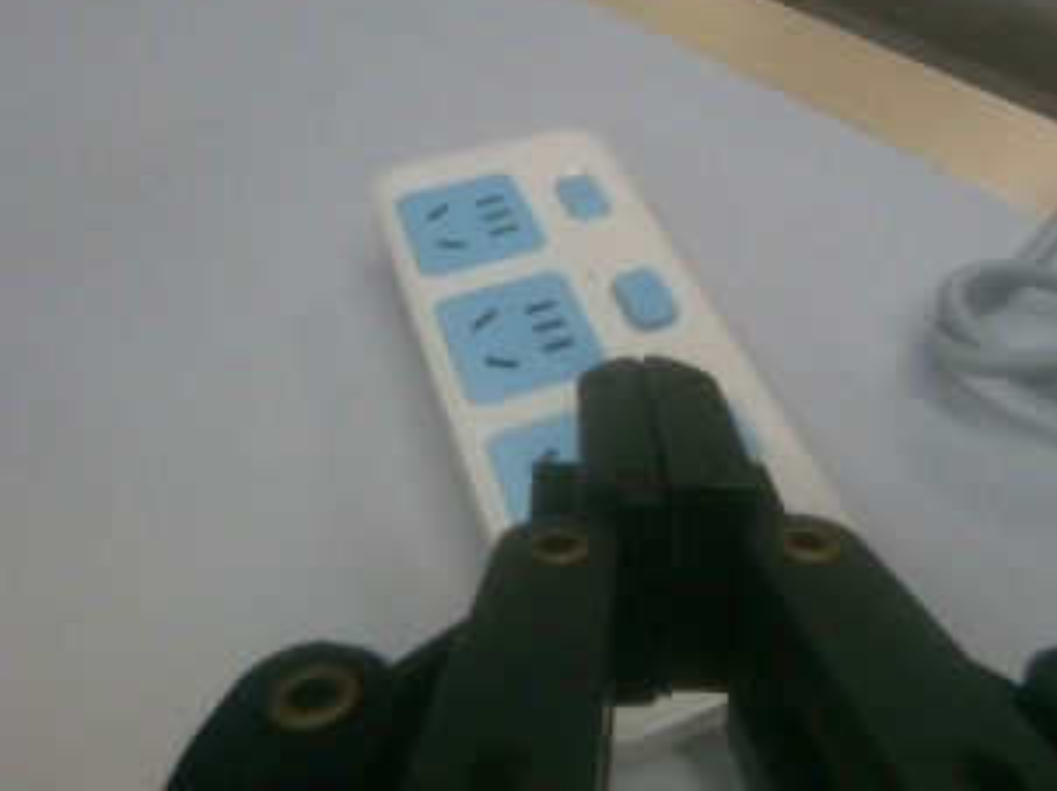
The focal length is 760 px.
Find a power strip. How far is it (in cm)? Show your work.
Position in the image: (544, 278)
Endpoints: (444, 405), (712, 312)
Size in the image = √((712 - 444)² + (405 - 312)²) = 284 px
Real size ≈ 7.0 cm
Depth = focal length · real size / size in the image = 760 · 7.0 / 284 = 18.7 cm
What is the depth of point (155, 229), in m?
0.25
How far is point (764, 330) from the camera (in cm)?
22.5
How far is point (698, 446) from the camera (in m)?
0.09
